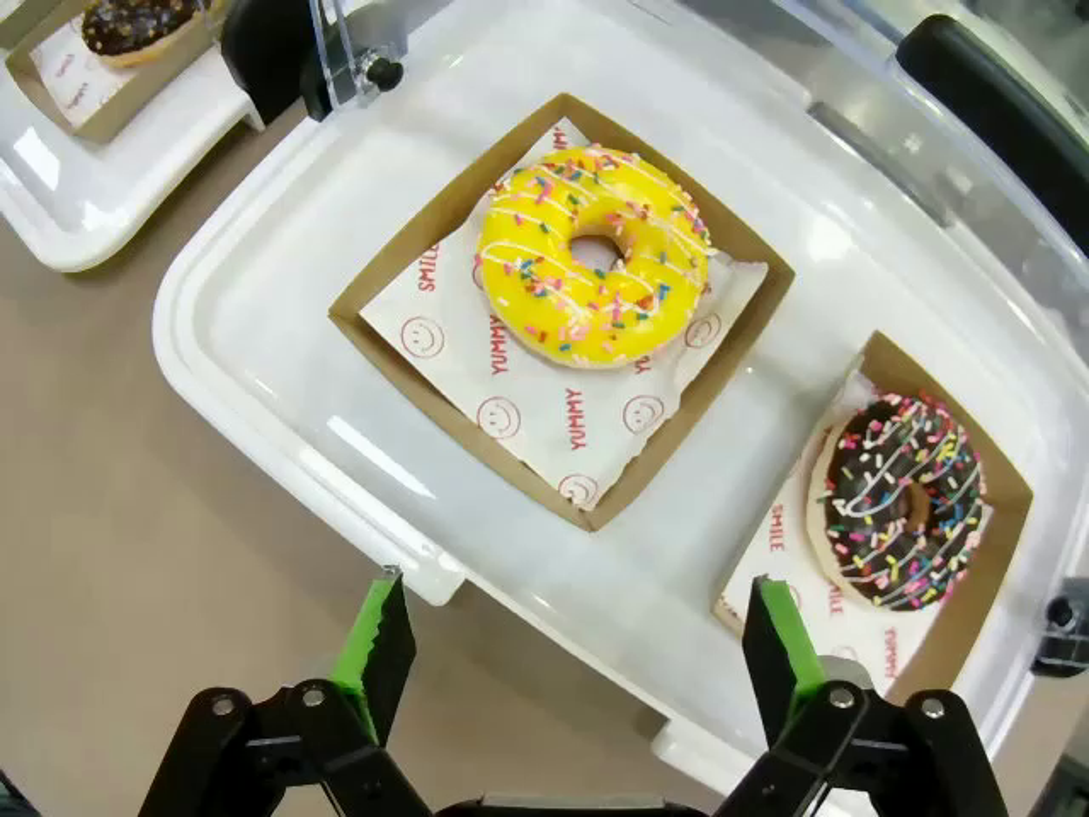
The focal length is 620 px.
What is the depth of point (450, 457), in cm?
24.4
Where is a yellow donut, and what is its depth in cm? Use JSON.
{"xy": [587, 319], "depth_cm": 22.5}
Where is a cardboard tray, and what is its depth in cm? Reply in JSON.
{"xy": [191, 43], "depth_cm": 24.6}
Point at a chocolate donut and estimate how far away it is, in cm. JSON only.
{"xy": [894, 511], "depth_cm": 21.9}
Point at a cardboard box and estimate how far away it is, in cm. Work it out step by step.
Position in the image: (448, 211)
Endpoints: (439, 193), (698, 416)
Size in pixels = sqrt((698 - 439)^2 + (416 - 193)^2) = 342 px
Actual size: about 13.5 cm
Distance = focal length * actual size / size in pixels = 620 * 13.5 / 342 = 24.5 cm
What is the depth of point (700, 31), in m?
0.283
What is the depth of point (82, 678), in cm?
21.6
